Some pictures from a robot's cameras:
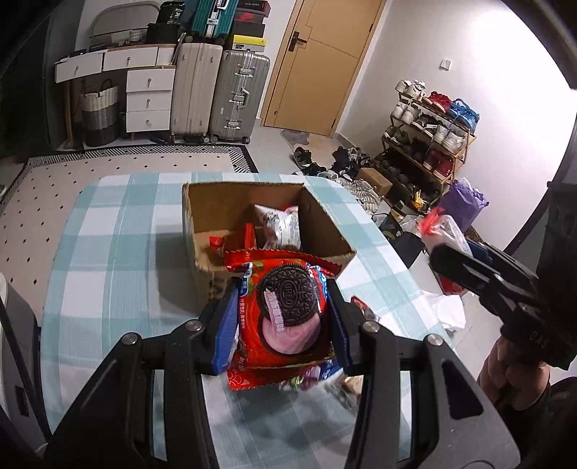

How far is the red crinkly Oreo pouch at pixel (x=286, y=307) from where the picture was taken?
3.9 inches
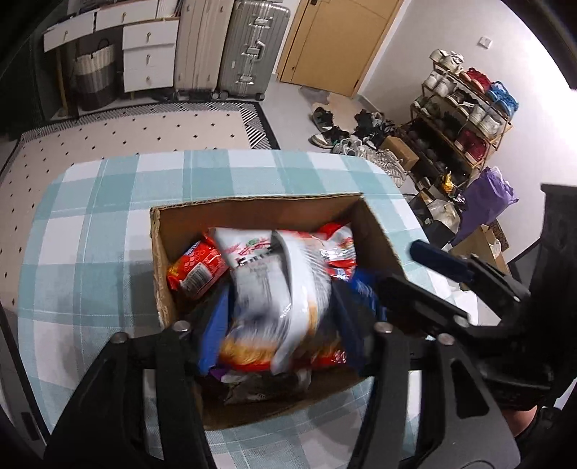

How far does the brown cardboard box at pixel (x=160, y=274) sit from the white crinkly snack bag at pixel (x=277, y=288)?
3.4 inches
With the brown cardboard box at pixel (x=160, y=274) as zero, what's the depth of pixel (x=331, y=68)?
62.9 inches
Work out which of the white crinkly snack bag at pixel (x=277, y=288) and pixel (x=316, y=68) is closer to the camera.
the white crinkly snack bag at pixel (x=277, y=288)
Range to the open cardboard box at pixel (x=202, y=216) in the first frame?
13.3 inches
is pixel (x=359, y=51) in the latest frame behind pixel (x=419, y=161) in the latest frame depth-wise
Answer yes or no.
yes
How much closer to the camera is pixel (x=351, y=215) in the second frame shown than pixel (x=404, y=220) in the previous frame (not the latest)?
33.0 inches
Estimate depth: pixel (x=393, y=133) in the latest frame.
58.2 inches
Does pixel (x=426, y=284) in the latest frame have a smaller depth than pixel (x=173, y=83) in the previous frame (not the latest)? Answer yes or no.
yes
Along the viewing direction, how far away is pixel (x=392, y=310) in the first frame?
13.8 inches
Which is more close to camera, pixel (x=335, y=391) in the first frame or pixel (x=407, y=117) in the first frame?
pixel (x=335, y=391) in the first frame
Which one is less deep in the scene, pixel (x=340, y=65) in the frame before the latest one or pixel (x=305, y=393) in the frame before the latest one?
pixel (x=305, y=393) in the frame before the latest one
